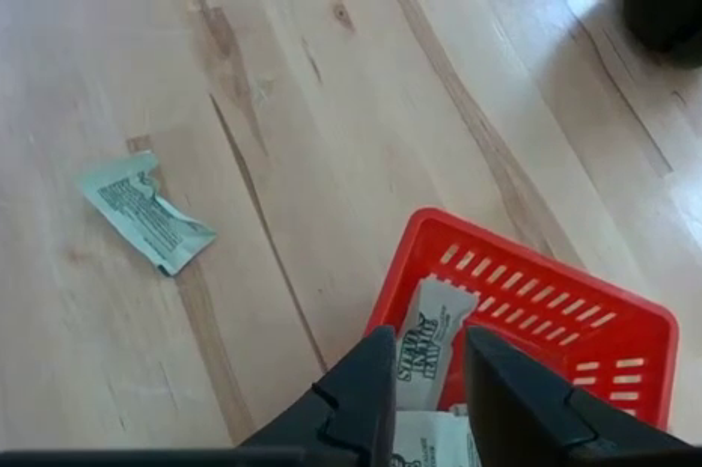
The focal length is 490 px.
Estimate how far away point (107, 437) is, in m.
0.184
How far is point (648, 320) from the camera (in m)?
0.188
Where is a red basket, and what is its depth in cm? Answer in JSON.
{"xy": [601, 333], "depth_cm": 20.6}
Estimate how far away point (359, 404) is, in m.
0.070
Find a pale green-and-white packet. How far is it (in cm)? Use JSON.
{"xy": [166, 234], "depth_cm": 20.9}
